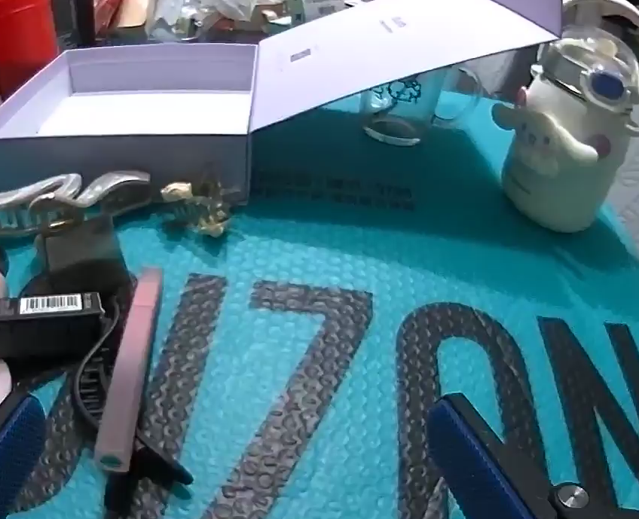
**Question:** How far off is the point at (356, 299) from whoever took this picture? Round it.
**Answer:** 0.27 meters

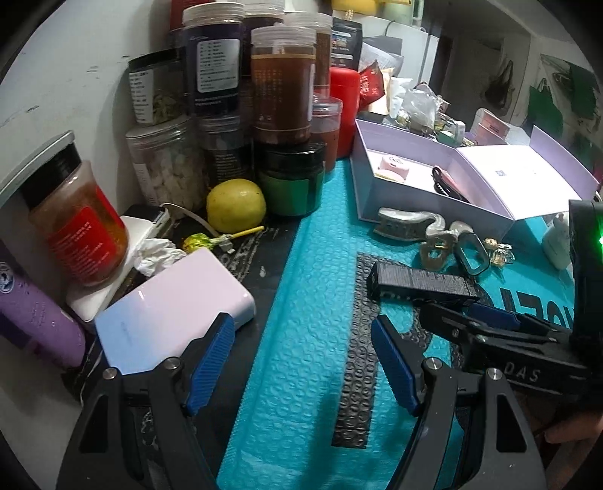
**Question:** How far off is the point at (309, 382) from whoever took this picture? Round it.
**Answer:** 0.14 meters

